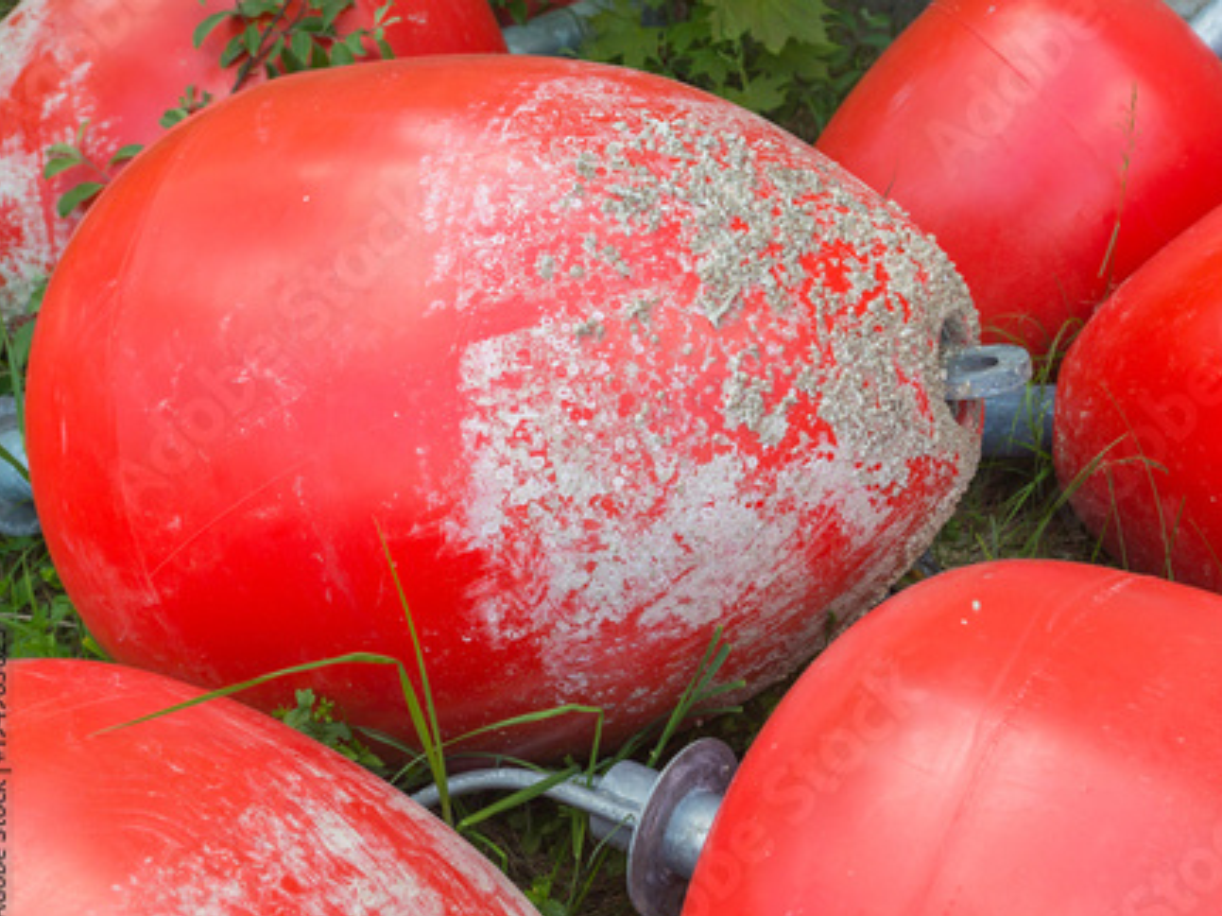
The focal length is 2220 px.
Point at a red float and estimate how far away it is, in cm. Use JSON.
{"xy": [489, 389], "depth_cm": 133.7}
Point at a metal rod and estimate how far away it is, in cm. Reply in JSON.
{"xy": [633, 815], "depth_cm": 142.1}
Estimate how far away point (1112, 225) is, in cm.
173.9
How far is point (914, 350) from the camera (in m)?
1.435
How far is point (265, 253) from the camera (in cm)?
138.6
